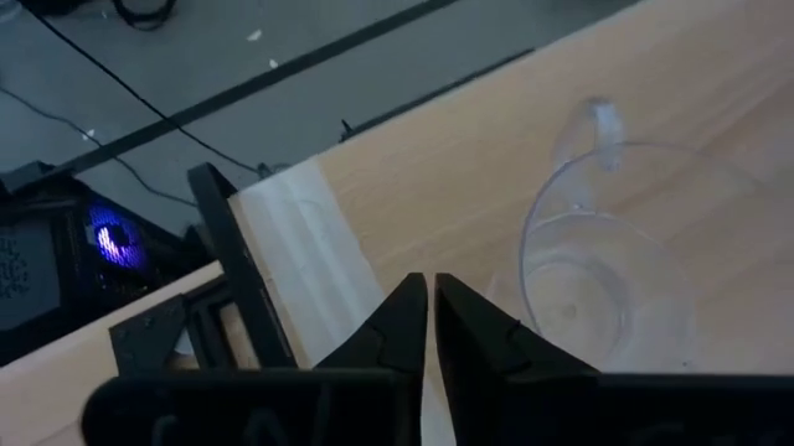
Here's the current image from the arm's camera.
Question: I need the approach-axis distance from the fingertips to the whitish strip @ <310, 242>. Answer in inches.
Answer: Roughly 3.2 inches.

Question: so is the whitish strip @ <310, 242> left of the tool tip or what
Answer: yes

